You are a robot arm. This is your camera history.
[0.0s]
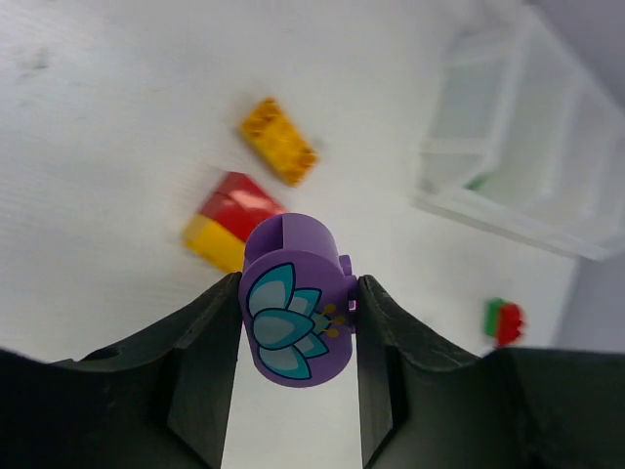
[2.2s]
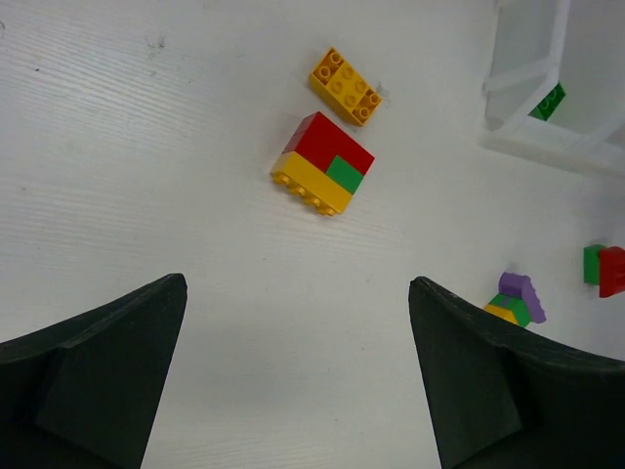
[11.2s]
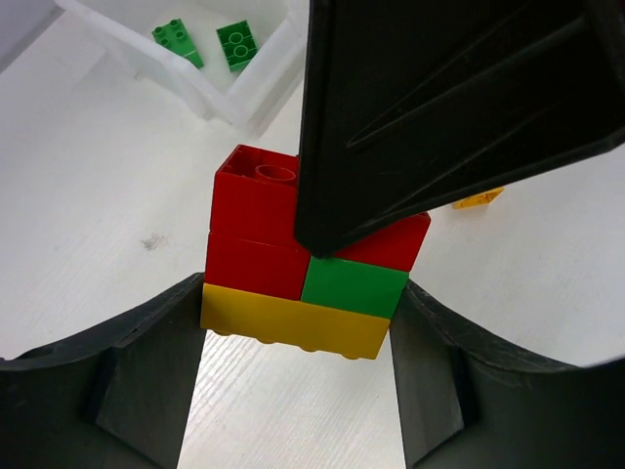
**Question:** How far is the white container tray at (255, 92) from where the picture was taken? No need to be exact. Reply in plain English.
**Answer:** The white container tray at (255, 92) is at a depth of 0.33 m.

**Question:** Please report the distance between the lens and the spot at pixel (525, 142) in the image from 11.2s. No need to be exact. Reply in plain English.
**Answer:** Relative to the camera, the spot at pixel (525, 142) in the image from 11.2s sits at a depth of 0.08 m.

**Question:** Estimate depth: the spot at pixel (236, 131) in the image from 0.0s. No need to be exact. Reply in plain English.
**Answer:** As far as I can tell, the spot at pixel (236, 131) in the image from 0.0s is 0.27 m from the camera.

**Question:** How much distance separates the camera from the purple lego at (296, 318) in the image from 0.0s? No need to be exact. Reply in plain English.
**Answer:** The purple lego at (296, 318) in the image from 0.0s appears at a camera distance of 0.13 m.

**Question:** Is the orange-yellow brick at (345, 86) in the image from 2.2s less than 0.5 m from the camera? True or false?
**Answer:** True.

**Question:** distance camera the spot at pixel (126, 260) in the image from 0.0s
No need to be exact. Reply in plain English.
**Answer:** Measured from the camera, the spot at pixel (126, 260) in the image from 0.0s is 0.25 m away.

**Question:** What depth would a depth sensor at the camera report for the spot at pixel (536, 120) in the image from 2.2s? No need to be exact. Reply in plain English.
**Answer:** The spot at pixel (536, 120) in the image from 2.2s sits 0.37 m from the camera.

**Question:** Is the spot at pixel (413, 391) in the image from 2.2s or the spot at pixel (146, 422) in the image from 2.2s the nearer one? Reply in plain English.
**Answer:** Between the spot at pixel (413, 391) in the image from 2.2s and the spot at pixel (146, 422) in the image from 2.2s, the one that comes first in depth is the spot at pixel (146, 422) in the image from 2.2s.

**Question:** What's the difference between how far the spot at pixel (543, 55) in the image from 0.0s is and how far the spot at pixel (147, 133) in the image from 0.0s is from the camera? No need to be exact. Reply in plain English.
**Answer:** Along the viewing axis, the spot at pixel (543, 55) in the image from 0.0s lies beyond the spot at pixel (147, 133) in the image from 0.0s by 0.13 m.

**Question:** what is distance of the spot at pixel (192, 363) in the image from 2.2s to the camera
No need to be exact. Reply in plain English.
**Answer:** From the lens, the spot at pixel (192, 363) in the image from 2.2s is about 0.31 m away.

